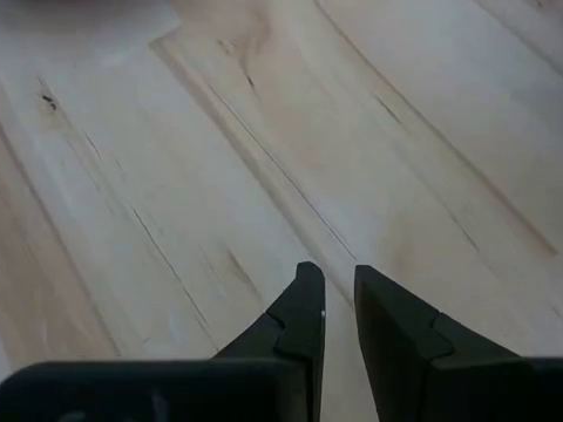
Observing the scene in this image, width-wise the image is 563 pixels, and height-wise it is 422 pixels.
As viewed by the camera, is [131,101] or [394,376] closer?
[394,376]

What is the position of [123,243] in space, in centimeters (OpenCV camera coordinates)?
(-6.0, 1.2, 15.0)

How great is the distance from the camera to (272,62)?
0.564ft

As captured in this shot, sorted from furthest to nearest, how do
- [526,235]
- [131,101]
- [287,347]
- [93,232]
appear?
1. [131,101]
2. [93,232]
3. [526,235]
4. [287,347]

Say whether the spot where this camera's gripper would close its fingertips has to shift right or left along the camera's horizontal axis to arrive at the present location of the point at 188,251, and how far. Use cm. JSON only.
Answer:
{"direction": "left", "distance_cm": 5.1}

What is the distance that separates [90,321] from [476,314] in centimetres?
13.6

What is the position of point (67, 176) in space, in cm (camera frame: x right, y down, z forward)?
(-8.9, -1.4, 16.3)

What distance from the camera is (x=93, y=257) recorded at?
0.149 metres

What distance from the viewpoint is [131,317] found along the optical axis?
0.139 m

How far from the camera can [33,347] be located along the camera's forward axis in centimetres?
13.9

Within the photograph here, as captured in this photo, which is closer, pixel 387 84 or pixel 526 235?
pixel 526 235

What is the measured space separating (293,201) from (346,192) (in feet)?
0.067

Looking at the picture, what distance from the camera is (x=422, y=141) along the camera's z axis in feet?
0.493

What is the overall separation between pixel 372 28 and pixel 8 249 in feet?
0.587

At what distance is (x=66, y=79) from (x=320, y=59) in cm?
11.8

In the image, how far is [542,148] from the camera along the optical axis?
14.3cm

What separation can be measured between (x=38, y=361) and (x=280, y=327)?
11.4 centimetres

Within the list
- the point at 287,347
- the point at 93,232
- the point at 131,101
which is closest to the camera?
the point at 287,347

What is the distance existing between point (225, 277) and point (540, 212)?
11.8 centimetres

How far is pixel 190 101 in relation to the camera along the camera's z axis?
17.0cm

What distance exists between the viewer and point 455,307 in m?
0.127

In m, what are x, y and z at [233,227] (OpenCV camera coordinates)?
(-0.018, 0.007, 0.147)

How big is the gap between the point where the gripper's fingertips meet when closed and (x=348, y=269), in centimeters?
2.9

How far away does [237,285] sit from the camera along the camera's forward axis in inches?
5.46

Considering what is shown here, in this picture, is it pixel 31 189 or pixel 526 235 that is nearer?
pixel 526 235

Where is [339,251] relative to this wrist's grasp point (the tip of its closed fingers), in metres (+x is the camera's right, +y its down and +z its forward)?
(0.005, -0.005, 0.031)

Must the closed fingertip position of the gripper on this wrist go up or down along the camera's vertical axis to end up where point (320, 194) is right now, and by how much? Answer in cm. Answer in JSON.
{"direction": "up", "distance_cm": 2.6}
